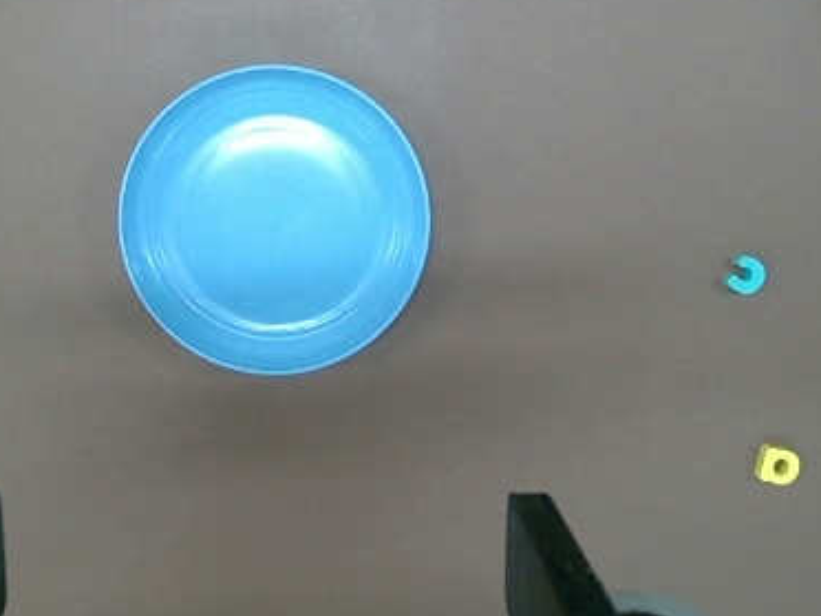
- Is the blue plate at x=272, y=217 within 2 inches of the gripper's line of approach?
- yes
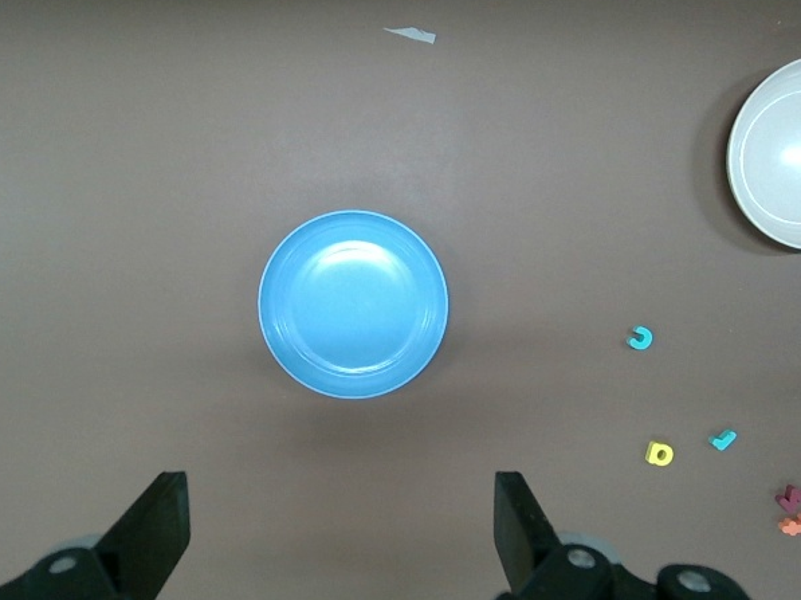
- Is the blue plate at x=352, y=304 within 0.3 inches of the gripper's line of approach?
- no
